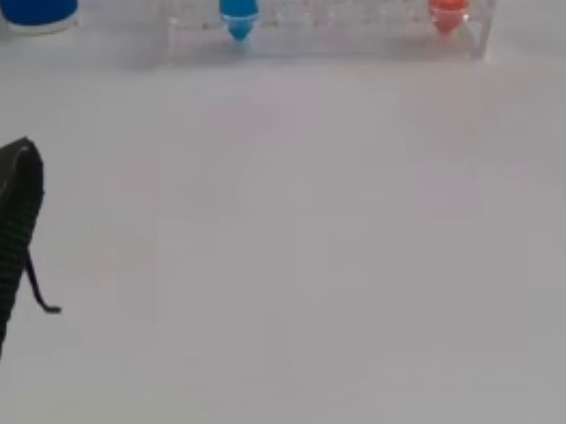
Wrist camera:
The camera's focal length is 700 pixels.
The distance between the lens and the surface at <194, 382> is 29.1 centimetres.
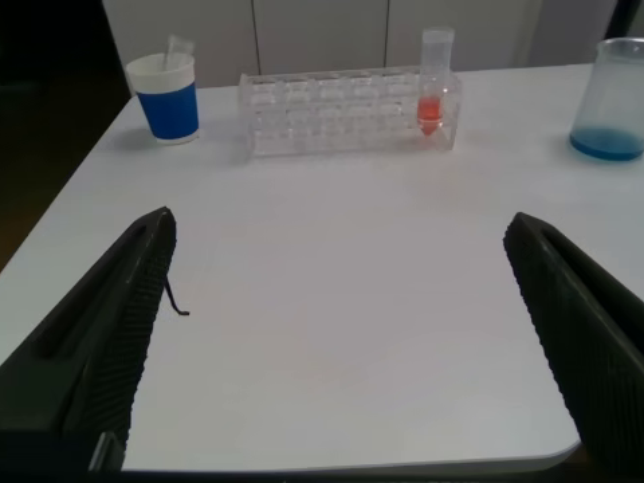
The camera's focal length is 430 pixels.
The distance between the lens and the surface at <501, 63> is 115.5 centimetres.
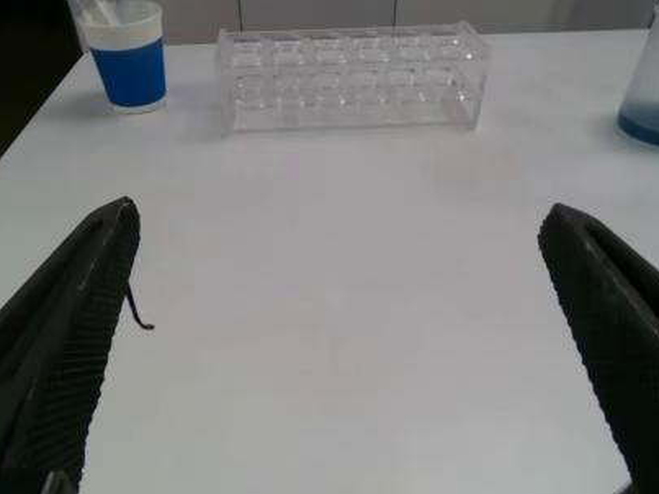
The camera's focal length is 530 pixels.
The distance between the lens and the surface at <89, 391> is 8.6 centimetres.
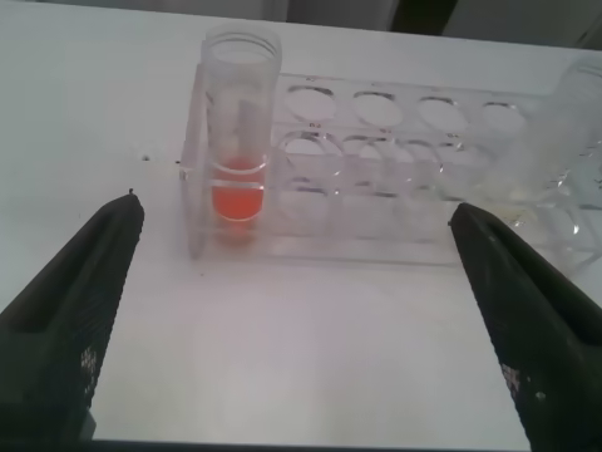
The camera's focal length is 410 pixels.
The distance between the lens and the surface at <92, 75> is 28.9 centimetres.
